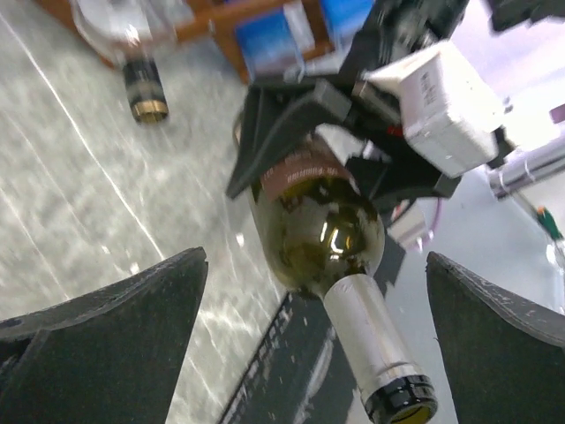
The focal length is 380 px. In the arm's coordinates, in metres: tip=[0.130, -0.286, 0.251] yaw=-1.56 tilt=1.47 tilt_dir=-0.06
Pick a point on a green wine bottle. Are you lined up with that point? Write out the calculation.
Green wine bottle: at (320, 227)
Where the gripper would land if it went straight down: (161, 358)
Gap right in the picture ≈ 0.023 m
Gap up in the picture ≈ 0.038 m
Picture right, in the arm's axes = (cos(yaw), sin(yaw)) = (cos(-1.56), sin(-1.56)) = (0.011, -1.000)
Picture up, in the arm's axes = (-sin(yaw), cos(yaw)) = (1.000, 0.011)
Move = gap right * picture right + gap up * picture up = 0.023 * (0.011, -1.000) + 0.038 * (1.000, 0.011) = (0.038, -0.023) m
New position = tip + move = (0.130, -0.286) + (0.038, -0.023) = (0.168, -0.309) m
Distance to move = sqrt(0.038^2 + (-0.023)^2) = 0.044 m
Lined up (within 0.02 m)? 0.044 >= 0.02, so no
